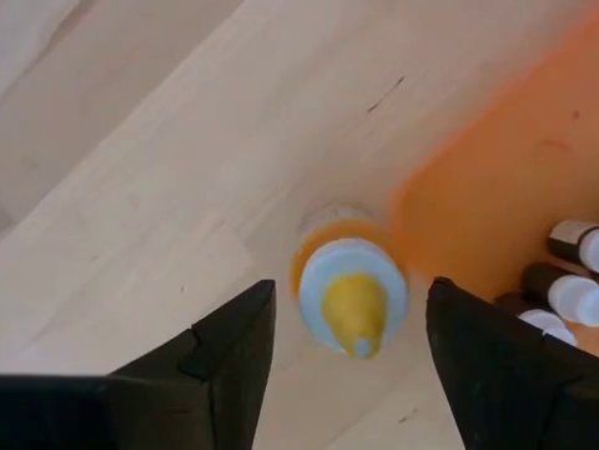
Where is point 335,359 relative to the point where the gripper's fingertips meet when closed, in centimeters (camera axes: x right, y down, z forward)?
(0.7, 4.6, 8.8)

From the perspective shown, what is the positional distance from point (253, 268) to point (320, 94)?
3.38 inches

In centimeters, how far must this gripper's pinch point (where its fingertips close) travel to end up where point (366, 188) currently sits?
8.7

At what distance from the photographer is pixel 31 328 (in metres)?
0.20

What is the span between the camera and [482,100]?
17.8 centimetres

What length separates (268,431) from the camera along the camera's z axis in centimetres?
20.4

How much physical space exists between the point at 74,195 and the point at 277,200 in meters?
0.10

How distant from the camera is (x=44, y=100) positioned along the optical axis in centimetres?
18.9

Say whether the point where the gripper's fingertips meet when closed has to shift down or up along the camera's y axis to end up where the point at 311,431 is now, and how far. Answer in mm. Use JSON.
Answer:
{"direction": "down", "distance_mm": 84}

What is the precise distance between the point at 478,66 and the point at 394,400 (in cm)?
16.1

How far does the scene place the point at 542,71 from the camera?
0.574 feet

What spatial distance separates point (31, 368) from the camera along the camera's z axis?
20.7 cm

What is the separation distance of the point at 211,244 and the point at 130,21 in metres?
0.11

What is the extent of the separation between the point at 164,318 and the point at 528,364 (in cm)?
17.3

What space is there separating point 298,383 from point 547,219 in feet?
0.46

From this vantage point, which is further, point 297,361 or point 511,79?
point 297,361

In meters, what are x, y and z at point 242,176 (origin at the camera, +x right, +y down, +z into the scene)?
(-0.026, -0.022, 0.189)

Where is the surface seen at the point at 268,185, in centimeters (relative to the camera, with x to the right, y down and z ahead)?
(-1.4, -1.8, 18.8)

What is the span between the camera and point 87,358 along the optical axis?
205 mm

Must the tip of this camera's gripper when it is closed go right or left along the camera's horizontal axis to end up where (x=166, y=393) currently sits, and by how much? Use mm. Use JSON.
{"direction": "left", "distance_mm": 28}

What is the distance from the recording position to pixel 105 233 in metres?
0.20

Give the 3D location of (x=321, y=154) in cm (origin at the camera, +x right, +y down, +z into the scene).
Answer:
(1.0, -3.2, 18.5)

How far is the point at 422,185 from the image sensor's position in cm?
18.4
